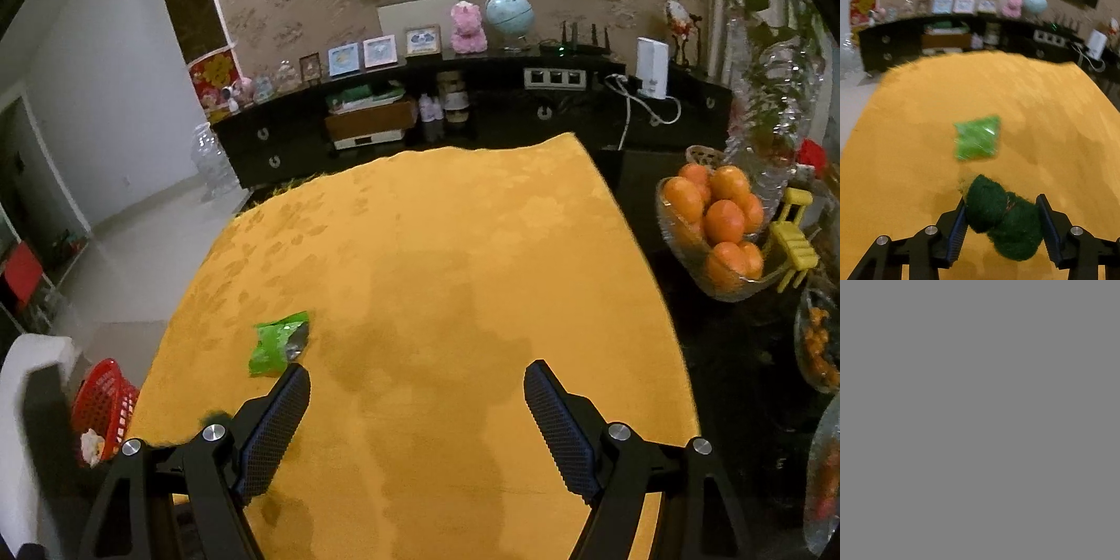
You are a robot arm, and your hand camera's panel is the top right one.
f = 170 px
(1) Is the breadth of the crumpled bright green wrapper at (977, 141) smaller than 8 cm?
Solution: yes
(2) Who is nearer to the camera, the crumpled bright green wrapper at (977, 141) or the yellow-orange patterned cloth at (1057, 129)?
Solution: crumpled bright green wrapper
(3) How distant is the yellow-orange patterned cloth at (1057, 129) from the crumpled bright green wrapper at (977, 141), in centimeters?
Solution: 13.9
